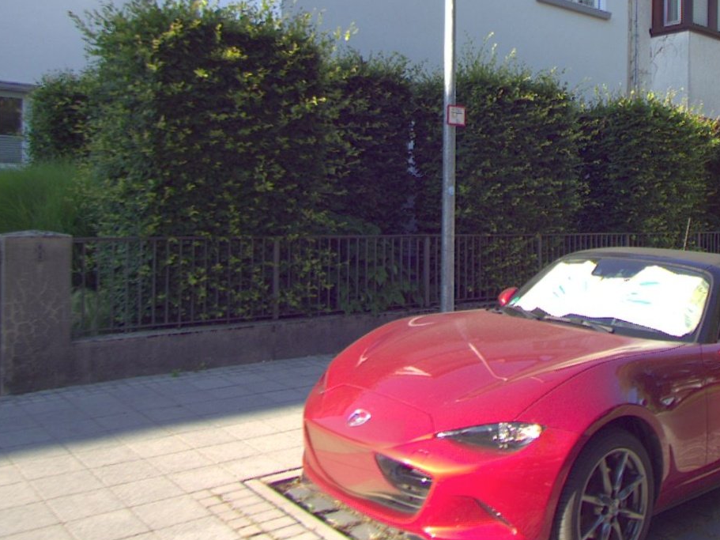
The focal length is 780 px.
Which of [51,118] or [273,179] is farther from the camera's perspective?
[51,118]

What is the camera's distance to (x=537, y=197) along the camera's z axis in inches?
365

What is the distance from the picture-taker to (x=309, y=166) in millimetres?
7314

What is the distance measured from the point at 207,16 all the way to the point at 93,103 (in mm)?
1384

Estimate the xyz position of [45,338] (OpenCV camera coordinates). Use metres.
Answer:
(-2.30, 0.47, 6.00)

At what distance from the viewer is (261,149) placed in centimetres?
702

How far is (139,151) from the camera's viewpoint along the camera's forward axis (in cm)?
664

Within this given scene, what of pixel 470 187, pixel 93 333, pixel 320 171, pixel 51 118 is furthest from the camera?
pixel 51 118

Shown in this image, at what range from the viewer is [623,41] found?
14376 millimetres

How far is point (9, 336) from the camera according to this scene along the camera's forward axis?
5.88m

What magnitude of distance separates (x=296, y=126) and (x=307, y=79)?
433 millimetres

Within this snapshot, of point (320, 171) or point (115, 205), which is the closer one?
point (115, 205)

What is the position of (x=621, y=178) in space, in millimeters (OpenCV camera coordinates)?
(3650, -1228, 10662)

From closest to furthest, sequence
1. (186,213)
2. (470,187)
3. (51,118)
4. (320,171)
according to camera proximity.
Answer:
(186,213), (320,171), (470,187), (51,118)

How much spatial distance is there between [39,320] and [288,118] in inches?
104

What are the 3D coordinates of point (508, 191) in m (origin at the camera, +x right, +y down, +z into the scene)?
(1.72, -0.87, 8.97)

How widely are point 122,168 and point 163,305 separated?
1.23 m

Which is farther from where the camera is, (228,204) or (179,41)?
(228,204)

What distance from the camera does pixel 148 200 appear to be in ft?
21.4

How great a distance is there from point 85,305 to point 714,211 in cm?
1093

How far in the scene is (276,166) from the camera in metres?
6.97

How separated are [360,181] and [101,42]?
3071 millimetres

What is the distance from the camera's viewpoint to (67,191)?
26.7 ft
